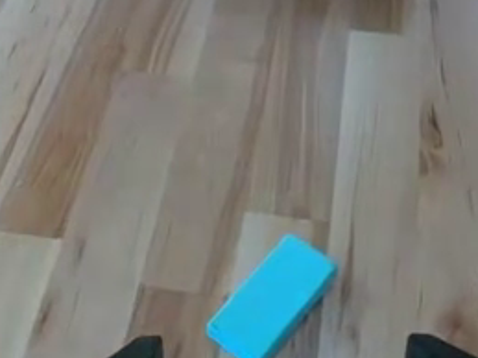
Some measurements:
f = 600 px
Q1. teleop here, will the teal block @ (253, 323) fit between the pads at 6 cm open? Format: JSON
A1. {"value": true}

